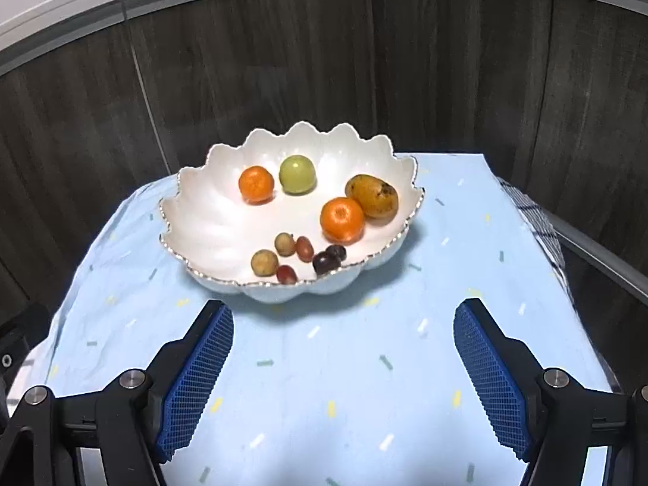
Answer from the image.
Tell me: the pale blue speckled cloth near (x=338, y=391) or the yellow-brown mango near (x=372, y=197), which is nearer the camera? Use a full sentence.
From the camera's viewpoint, the closer of the pale blue speckled cloth near (x=338, y=391) and the yellow-brown mango near (x=372, y=197) is the pale blue speckled cloth.
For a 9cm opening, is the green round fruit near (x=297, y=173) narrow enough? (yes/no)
Yes.
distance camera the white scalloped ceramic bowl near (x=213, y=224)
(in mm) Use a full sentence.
From the lens, the white scalloped ceramic bowl near (x=213, y=224) is about 416mm away.
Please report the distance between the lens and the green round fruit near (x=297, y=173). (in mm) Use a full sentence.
The distance from the camera to the green round fruit near (x=297, y=173) is 446mm.
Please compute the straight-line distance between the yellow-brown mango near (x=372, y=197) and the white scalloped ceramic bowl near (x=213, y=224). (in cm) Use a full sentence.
The distance from the yellow-brown mango near (x=372, y=197) to the white scalloped ceramic bowl near (x=213, y=224) is 19cm.
